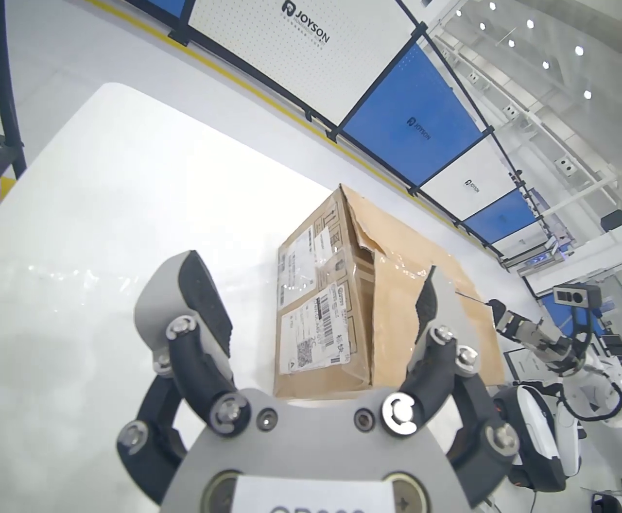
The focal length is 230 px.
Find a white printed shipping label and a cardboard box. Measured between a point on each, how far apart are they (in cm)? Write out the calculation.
White printed shipping label: at (314, 332), depth ≈ 25.4 cm
Cardboard box: at (353, 269), depth ≈ 23.9 cm
Offset in the image plane ≈ 8.0 cm
Depth offset = 25.4 - 23.9 = 1.5 cm
Total distance = √(offset in the image plane² + depth offset²) = √(8.0² + 1.5²) = 8.1 cm
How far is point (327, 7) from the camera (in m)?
1.54
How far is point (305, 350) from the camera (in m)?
0.26
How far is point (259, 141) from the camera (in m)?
1.68
